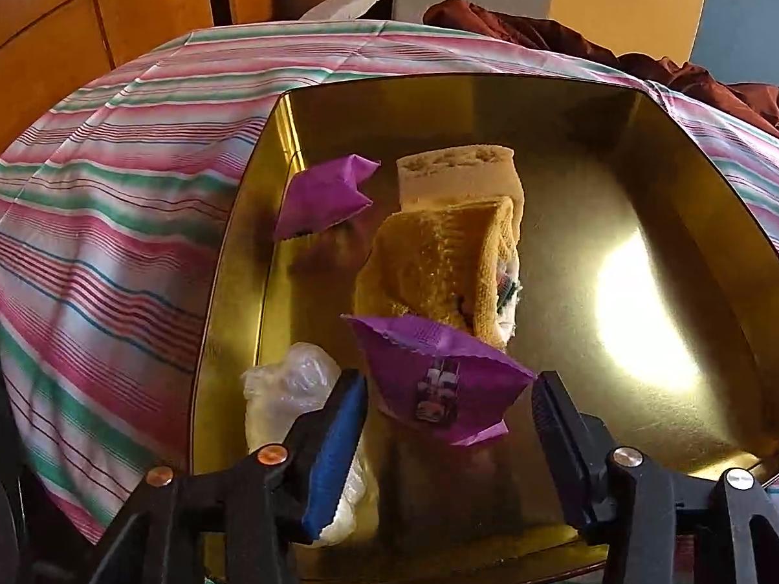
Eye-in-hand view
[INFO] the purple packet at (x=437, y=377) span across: 49 mm
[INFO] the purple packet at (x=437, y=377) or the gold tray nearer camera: the purple packet
